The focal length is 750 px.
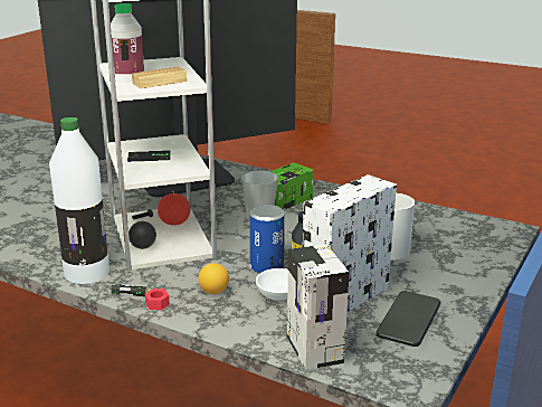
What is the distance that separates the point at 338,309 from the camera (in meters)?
1.146

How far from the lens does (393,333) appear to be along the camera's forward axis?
1.256 meters

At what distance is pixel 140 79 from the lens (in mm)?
1343

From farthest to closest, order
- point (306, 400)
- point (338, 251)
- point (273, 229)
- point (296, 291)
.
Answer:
point (306, 400), point (273, 229), point (338, 251), point (296, 291)

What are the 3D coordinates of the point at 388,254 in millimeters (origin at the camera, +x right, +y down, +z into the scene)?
(211, 92, 1367)

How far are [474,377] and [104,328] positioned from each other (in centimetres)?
117.0

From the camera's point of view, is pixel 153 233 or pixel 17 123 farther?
pixel 17 123

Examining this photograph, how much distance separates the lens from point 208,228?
1.623m

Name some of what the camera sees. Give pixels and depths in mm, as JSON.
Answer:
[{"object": "battery", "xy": [129, 290], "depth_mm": 1362}, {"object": "phone", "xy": [408, 319], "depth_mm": 1296}, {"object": "block", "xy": [159, 77], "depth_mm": 1361}, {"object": "bowl", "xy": [273, 283], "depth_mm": 1400}]

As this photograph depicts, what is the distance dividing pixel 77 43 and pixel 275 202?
559 millimetres

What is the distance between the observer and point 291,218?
1670mm

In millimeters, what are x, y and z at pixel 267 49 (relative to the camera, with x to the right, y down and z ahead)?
(-8, -373, 1832)

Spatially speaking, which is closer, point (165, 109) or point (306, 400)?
point (165, 109)

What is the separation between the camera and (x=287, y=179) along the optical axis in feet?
5.535

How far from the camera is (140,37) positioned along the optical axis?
1.377 meters

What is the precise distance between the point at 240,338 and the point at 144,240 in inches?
13.49

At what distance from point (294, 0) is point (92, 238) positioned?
0.801 meters

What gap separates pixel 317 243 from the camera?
125.2cm
